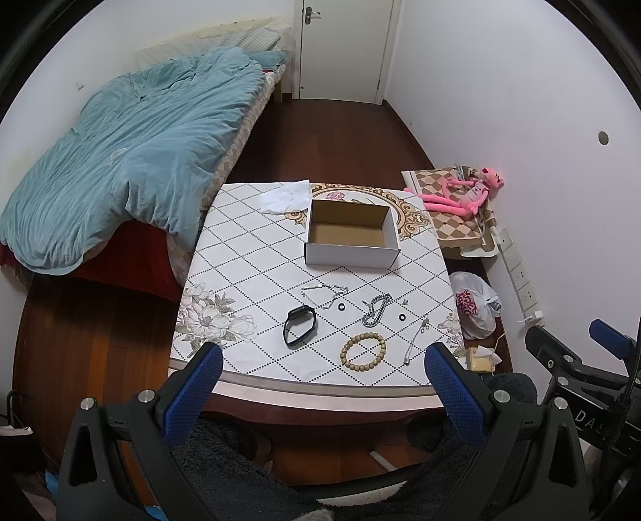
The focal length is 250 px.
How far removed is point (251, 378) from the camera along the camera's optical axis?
0.375 metres

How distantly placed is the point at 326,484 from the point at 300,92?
2901mm

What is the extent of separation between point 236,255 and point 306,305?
197 millimetres

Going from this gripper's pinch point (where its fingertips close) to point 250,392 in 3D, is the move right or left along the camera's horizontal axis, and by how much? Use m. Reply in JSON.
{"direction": "left", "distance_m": 0.119}

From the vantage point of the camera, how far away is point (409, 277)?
0.502 meters

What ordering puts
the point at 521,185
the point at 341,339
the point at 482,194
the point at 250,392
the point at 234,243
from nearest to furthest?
the point at 250,392 < the point at 341,339 < the point at 234,243 < the point at 521,185 < the point at 482,194

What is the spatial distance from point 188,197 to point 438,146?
1.470m

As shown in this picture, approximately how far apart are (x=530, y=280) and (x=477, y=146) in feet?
2.291

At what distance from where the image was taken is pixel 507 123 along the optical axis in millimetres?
672

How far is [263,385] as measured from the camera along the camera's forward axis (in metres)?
0.372

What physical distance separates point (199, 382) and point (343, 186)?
0.630 m

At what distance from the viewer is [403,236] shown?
562 millimetres

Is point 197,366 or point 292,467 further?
point 292,467

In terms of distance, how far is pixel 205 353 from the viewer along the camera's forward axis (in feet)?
0.314

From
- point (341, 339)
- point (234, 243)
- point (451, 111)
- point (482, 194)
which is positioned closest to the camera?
point (341, 339)

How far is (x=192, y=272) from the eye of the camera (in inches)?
18.50

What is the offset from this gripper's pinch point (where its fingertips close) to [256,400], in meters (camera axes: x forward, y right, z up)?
(0.226, -0.108, -0.176)

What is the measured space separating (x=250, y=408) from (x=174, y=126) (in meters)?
0.828

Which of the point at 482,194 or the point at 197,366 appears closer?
the point at 197,366

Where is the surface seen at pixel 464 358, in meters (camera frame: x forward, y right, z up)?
(0.413, 0.286, -0.172)

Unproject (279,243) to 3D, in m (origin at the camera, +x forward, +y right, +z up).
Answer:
(0.525, -0.092, 0.064)

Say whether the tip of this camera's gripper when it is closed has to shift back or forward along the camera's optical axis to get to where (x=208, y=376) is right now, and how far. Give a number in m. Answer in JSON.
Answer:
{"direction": "back", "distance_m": 0.038}

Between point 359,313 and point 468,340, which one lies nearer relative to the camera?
point 359,313

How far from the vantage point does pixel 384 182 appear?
4.514 feet

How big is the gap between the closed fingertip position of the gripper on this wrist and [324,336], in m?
0.305

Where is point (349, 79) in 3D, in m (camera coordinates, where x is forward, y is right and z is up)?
(1.878, 0.272, 1.914)

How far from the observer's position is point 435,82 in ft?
3.710
